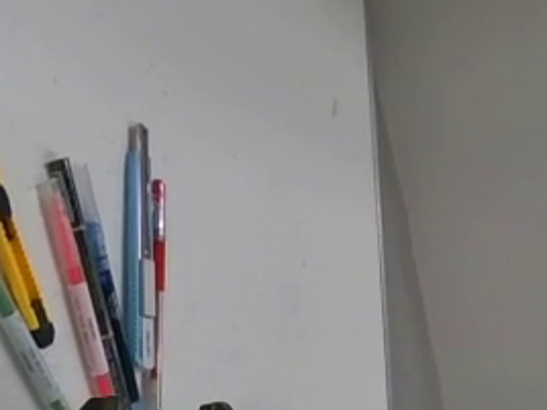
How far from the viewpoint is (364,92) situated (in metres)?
0.844

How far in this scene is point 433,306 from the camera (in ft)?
2.867

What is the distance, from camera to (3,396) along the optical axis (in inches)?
13.47

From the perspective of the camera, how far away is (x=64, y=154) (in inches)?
16.16

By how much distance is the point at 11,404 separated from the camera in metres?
0.346

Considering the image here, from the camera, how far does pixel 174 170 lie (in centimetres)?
50.2

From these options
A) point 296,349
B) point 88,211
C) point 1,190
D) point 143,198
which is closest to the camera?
point 1,190

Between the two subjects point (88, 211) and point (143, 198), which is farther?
point (143, 198)

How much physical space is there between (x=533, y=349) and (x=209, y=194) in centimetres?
45.2

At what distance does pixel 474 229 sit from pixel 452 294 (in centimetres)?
7.2

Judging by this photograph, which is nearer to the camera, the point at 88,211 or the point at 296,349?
the point at 88,211

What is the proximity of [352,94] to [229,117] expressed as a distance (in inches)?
10.29

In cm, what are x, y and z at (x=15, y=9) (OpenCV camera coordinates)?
(-12.7, -9.5, 39.6)

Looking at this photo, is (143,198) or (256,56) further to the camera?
(256,56)

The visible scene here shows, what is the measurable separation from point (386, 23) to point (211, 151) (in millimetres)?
474

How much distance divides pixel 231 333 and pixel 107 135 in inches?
6.50

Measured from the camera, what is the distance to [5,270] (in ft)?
1.158

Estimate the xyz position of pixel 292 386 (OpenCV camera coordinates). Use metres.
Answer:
(0.015, 0.139, 0.605)

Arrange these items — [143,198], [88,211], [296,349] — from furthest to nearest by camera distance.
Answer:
[296,349]
[143,198]
[88,211]

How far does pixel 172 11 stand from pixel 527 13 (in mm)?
504

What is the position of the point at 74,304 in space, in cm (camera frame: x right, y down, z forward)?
(-10.0, 5.0, 39.2)

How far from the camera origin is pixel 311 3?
29.46 inches

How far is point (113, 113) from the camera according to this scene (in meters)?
0.453
